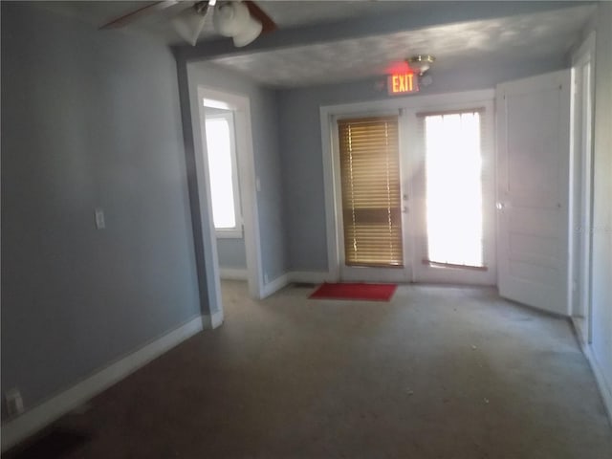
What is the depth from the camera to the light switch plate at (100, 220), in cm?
318.9
